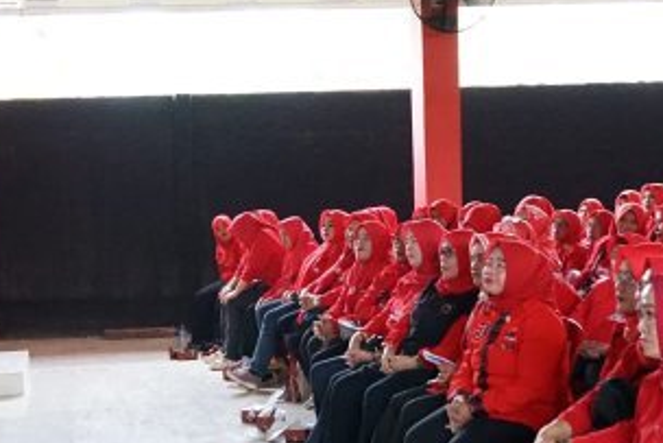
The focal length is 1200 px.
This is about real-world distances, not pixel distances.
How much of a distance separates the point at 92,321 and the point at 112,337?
0.93ft

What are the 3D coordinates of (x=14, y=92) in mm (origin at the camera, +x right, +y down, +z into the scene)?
(-2541, -1033, 9445)

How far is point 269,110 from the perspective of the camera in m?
9.65

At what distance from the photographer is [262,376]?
662 centimetres

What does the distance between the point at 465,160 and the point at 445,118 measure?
7.69ft

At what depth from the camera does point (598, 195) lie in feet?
33.6

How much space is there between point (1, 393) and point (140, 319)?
2.86 metres

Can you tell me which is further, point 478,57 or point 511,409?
point 478,57

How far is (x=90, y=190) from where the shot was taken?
30.8 feet

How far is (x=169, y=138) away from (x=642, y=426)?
7.06m

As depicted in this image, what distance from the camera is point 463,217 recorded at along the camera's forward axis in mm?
6290

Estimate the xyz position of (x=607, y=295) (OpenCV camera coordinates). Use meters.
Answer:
(0.87, 0.24, 3.97)

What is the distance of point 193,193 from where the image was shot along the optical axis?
9538 mm

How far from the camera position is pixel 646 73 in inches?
413

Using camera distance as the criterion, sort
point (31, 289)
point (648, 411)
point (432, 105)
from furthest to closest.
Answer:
1. point (31, 289)
2. point (432, 105)
3. point (648, 411)

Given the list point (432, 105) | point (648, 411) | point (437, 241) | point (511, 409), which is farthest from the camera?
point (432, 105)

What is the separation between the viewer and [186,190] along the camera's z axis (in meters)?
9.53

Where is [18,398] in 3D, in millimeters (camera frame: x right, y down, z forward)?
(-1761, 998, 6641)

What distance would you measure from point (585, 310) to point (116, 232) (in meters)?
5.91

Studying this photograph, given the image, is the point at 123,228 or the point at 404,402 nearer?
the point at 404,402

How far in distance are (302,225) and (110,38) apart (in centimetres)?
303

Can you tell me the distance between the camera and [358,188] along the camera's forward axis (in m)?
9.91

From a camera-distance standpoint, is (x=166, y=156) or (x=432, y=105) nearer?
(x=432, y=105)
